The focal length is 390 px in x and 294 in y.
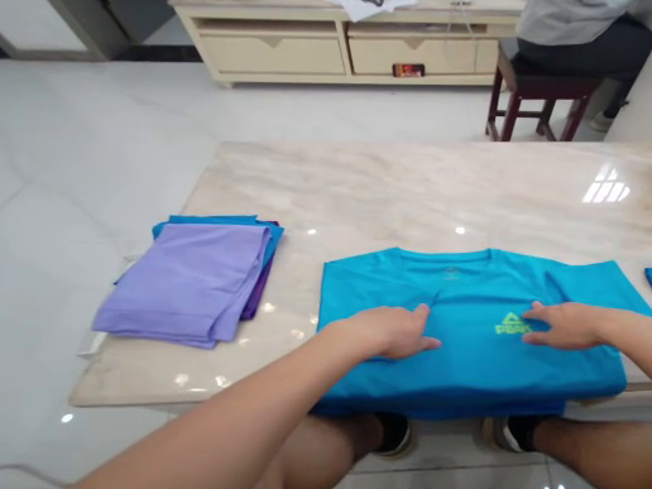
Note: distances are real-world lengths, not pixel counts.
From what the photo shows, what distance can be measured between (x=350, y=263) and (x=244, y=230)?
0.17 metres

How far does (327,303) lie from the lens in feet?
1.96

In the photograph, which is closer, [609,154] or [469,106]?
[609,154]

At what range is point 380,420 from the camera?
0.64 meters

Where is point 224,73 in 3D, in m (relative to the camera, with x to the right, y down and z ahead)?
(-0.434, -1.054, 2.113)

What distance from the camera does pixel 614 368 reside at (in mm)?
422

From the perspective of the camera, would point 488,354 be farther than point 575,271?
No

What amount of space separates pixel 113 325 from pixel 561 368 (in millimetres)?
605

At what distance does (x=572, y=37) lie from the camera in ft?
3.14

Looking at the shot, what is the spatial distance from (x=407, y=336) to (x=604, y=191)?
59.6 centimetres

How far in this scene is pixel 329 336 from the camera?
0.36 m

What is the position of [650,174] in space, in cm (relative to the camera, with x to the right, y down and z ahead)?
(67.0, -20.5, 68.6)

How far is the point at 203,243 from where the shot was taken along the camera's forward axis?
67.8 cm

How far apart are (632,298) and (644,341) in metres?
0.28

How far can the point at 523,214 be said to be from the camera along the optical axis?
66.2 centimetres

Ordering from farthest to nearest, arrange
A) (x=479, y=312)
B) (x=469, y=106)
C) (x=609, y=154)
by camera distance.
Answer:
(x=469, y=106)
(x=609, y=154)
(x=479, y=312)

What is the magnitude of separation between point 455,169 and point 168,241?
1.770 ft

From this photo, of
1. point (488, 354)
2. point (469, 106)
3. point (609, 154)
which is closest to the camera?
point (488, 354)

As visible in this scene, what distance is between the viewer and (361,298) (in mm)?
593

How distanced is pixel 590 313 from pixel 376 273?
33.6cm

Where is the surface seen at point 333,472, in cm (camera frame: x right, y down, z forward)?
(0.7, 34.2, 44.6)

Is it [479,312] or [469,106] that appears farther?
[469,106]

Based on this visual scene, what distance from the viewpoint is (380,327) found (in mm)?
379
